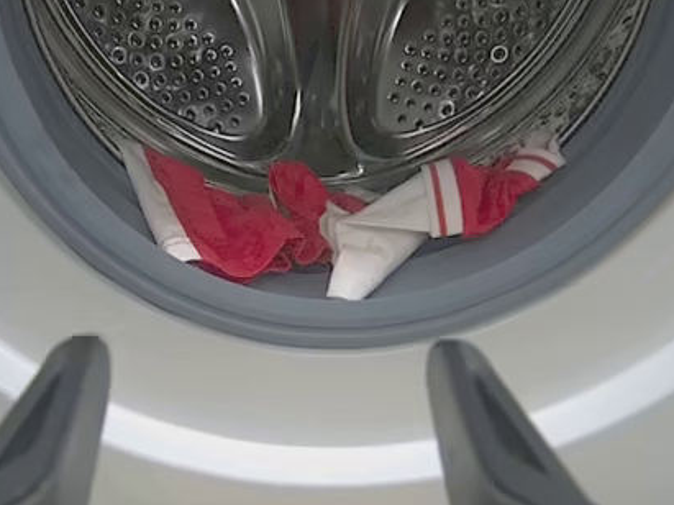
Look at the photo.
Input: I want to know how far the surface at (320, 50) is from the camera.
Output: 0.658 m
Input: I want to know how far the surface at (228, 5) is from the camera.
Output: 0.636 m
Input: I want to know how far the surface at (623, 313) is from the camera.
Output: 0.383 m
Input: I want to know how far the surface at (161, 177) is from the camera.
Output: 0.416 m
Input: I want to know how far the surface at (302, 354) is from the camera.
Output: 0.386 m
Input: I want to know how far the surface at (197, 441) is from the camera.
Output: 0.398 m
